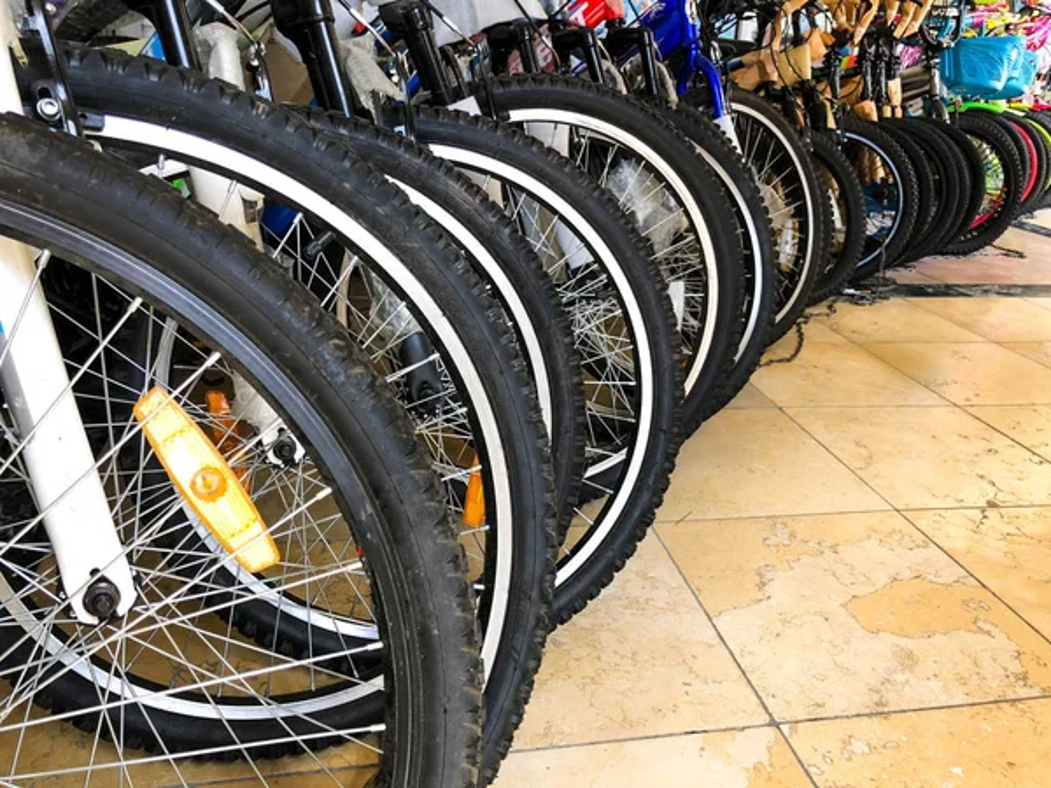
If I'm looking through this camera, how far away is the black tire at (426, 275)?
Answer: 856 millimeters
